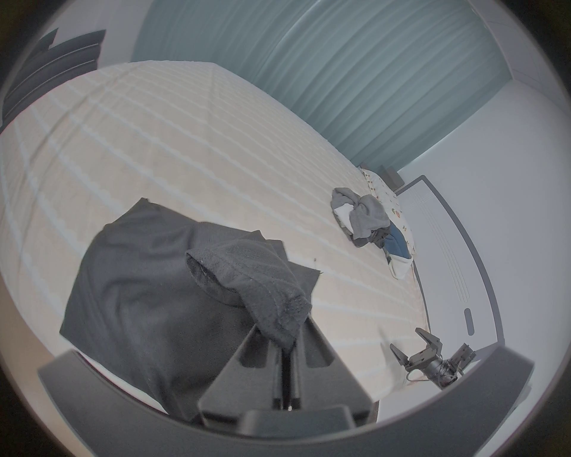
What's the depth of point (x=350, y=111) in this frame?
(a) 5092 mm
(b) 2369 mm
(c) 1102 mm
c
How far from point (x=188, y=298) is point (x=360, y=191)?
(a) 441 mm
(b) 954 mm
b
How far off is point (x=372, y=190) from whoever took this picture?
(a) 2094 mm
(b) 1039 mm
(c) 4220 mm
b
